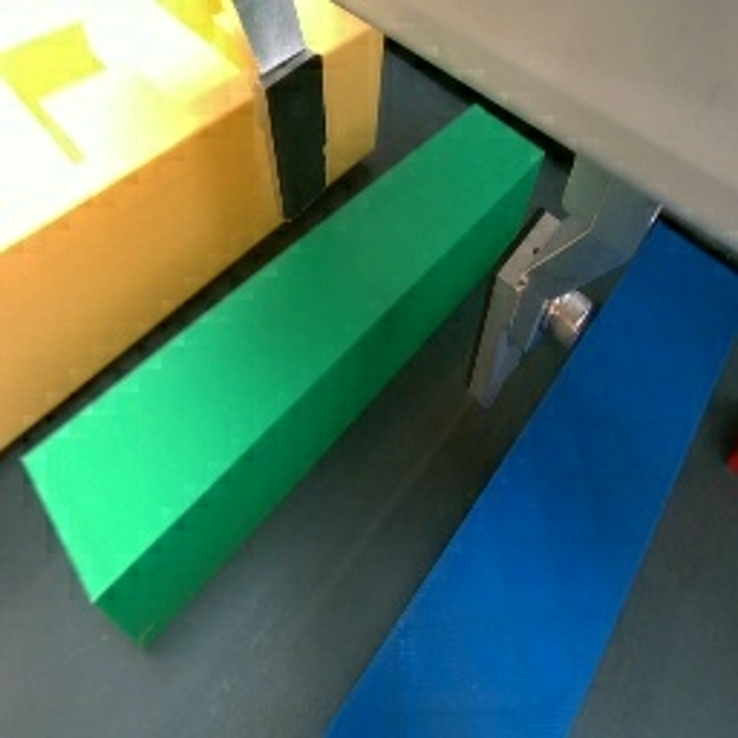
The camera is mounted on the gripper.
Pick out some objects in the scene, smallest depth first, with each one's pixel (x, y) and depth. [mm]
blue rectangular block: [508, 632]; 100 mm
green rectangular block: [157, 482]; 111 mm
yellow block: [136, 159]; 141 mm

